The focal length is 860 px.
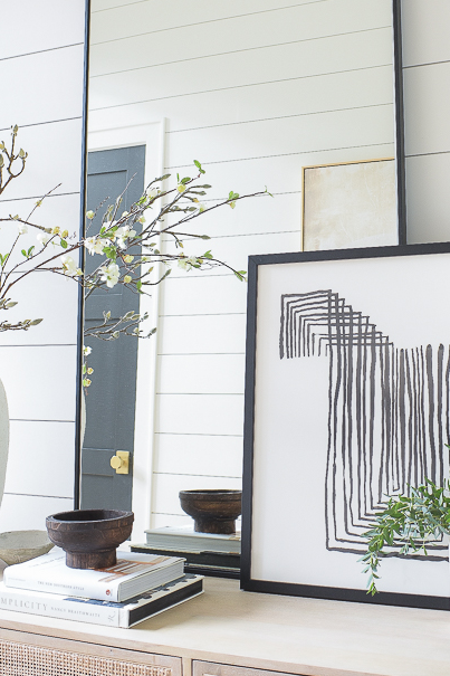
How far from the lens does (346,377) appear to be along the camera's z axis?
4.43ft

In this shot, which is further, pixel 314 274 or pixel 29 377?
pixel 29 377

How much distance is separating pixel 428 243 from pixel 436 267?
0.24ft

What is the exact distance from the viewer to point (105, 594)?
4.14 feet

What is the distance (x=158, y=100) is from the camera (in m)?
1.62

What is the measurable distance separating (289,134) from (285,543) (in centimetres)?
68

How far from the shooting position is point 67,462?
5.94 ft

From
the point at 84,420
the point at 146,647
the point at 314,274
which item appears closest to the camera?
the point at 146,647

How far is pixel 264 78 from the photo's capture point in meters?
1.50

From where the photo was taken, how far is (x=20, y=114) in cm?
186

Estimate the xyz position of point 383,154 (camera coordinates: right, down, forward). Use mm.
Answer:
(263, -304, 1394)

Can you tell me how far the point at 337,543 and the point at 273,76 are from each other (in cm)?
79

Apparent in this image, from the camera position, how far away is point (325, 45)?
1437 mm

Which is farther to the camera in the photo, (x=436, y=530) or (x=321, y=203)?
(x=321, y=203)

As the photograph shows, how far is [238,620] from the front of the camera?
4.08 ft

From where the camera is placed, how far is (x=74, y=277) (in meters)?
1.58

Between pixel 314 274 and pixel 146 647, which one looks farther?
pixel 314 274

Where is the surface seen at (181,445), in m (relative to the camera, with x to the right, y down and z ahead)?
(-0.08, 0.19, 1.57)

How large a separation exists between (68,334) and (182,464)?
16.1 inches

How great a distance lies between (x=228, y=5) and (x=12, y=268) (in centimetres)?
72

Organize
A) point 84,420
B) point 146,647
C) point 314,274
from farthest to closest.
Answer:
point 84,420 > point 314,274 > point 146,647

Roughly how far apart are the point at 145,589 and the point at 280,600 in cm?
21

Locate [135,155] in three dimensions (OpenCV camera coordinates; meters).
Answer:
(-0.17, -0.35, 1.65)
